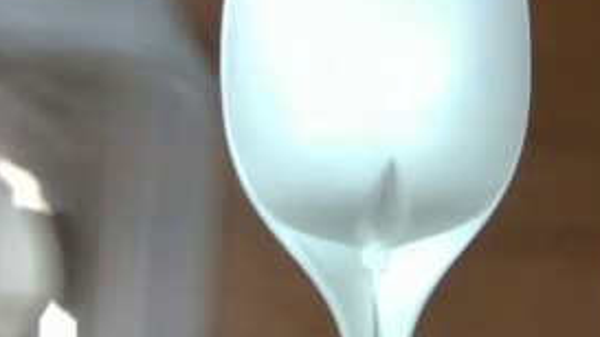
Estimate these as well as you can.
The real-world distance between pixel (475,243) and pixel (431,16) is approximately 7 inches.
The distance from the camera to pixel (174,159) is 13 inches.
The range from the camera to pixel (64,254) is 13 inches.
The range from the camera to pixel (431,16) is 6 inches.
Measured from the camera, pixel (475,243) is 12 inches away.
